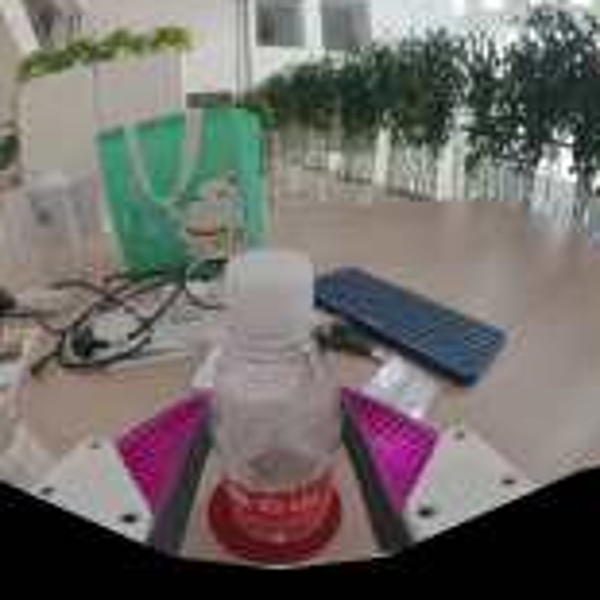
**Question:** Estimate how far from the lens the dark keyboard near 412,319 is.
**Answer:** 37.1 cm.

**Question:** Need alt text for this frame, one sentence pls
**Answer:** A gripper with magenta ribbed parts around a clear plastic bottle on a table, with a keyboard, cables and a green bag behind it.

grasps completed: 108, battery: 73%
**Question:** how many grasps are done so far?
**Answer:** 108 grasps have been completed.

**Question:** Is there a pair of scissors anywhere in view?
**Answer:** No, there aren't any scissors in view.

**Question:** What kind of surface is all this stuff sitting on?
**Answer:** It's all on a light wood-look tabletop.

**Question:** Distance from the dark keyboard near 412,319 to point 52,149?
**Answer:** 287.3 cm.

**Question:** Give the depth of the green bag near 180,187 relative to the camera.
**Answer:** 45.6 cm.

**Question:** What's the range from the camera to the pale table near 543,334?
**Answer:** 33.8 cm.

